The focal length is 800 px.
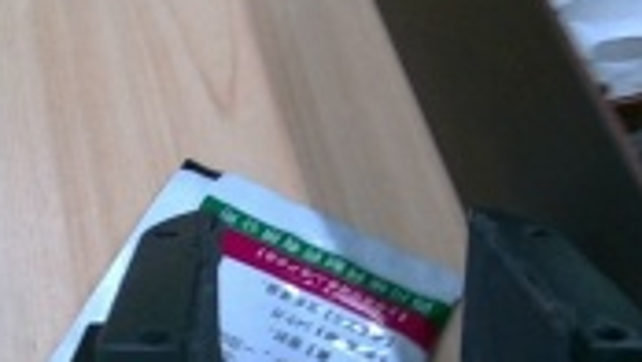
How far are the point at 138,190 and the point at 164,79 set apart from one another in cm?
3.2

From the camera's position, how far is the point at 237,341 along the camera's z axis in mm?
161

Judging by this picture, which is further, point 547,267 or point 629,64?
point 629,64

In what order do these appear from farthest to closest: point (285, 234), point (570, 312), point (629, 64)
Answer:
point (285, 234) → point (629, 64) → point (570, 312)

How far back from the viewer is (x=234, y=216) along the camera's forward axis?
17.7 cm

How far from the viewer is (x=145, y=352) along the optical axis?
0.227 feet

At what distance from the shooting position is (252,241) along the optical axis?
0.570ft

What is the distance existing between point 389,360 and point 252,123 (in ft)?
0.216

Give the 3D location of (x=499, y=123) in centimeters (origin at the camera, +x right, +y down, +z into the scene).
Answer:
(3.5, -1.1, 16.1)

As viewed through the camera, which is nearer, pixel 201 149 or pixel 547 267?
pixel 547 267

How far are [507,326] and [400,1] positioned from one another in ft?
0.412

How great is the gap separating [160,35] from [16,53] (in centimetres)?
3.6

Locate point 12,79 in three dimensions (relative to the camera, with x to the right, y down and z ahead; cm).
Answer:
(-7.5, -2.5, 19.2)

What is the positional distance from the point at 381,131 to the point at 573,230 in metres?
0.065

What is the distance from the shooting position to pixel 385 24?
211 mm

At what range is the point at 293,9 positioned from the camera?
213mm

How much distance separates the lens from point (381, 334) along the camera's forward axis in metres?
0.166

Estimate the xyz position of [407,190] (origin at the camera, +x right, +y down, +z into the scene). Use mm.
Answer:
(20, 2, 188)

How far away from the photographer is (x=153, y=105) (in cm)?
19.2

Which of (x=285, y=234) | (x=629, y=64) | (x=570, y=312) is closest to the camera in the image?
(x=570, y=312)

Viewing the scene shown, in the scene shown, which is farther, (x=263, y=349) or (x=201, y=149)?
(x=201, y=149)

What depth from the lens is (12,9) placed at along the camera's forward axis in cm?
20.3

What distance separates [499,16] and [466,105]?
0.085 feet
